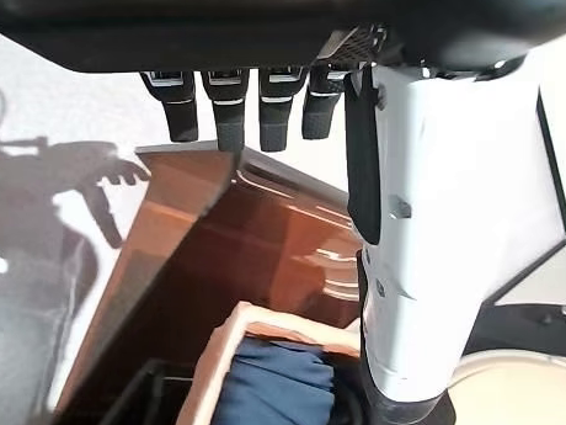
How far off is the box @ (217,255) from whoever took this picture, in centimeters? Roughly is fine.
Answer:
36
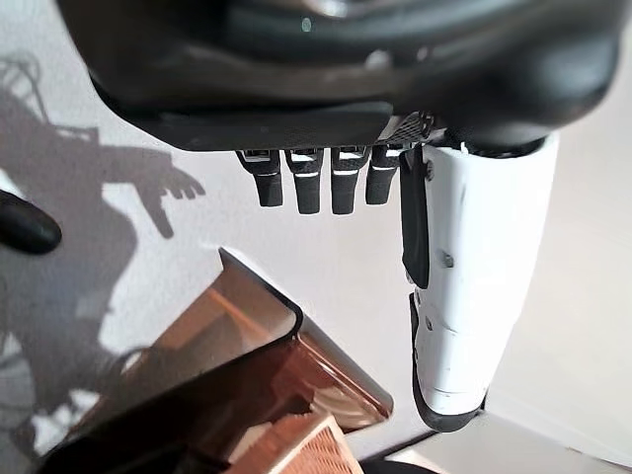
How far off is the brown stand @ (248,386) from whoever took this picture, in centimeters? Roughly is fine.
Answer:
37
